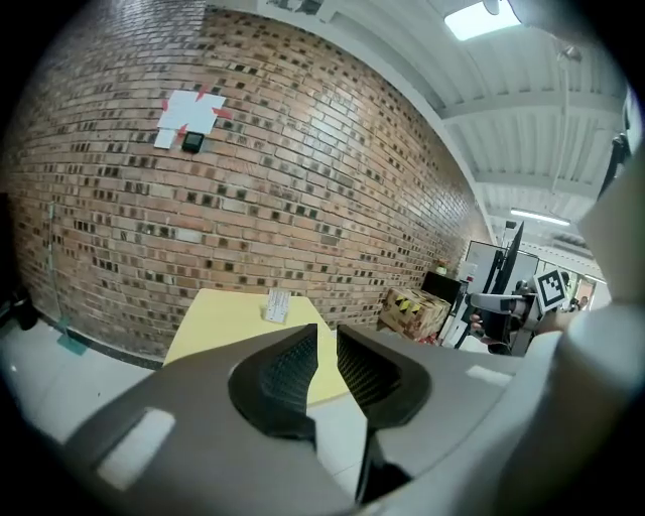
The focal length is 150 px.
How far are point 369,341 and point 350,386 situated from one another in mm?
42

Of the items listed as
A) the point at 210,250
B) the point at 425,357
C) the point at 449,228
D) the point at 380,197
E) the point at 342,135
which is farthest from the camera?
the point at 449,228

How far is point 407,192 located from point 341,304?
103.1 cm

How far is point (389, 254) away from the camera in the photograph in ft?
3.861

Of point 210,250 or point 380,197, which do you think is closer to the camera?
point 210,250

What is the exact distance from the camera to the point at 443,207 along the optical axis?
1411 millimetres

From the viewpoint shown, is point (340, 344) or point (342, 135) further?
point (342, 135)

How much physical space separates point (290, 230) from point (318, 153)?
0.446m

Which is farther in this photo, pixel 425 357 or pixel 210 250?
pixel 210 250

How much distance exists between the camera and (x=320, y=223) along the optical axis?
2.794ft

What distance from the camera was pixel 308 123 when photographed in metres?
0.657

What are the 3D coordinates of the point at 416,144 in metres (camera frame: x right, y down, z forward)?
(0.792, -0.945, 1.011)

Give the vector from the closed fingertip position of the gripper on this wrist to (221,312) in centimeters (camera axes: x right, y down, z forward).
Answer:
(-43.9, 19.1, 43.6)

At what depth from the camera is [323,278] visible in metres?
0.960

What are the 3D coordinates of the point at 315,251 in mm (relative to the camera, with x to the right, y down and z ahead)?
(-47, -21, 886)

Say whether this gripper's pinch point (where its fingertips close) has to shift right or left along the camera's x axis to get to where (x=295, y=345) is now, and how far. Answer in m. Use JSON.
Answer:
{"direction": "left", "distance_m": 0.024}

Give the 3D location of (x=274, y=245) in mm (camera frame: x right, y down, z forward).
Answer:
(-258, -50, 773)

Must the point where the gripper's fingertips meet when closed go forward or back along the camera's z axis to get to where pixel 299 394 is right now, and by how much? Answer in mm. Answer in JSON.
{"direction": "back", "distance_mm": 32}

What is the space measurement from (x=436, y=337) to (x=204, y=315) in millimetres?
1930

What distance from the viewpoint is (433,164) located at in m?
1.168

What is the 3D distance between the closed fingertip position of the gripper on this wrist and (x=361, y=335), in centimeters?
3.1

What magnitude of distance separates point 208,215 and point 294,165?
1.590 ft

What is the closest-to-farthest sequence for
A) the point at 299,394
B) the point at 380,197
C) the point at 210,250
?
the point at 299,394 → the point at 210,250 → the point at 380,197

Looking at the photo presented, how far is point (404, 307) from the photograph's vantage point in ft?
3.688

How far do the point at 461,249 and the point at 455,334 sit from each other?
1.473 m

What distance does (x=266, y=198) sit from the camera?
27.19 inches

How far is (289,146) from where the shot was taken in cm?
66.0
